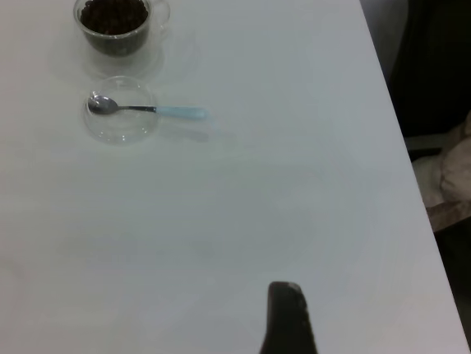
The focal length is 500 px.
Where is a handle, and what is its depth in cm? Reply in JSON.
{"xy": [188, 113], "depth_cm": 57.4}
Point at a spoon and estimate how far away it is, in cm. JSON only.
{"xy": [99, 104], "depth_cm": 57.3}
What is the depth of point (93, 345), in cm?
44.2
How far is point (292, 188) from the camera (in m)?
0.528
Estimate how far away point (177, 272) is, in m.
0.478
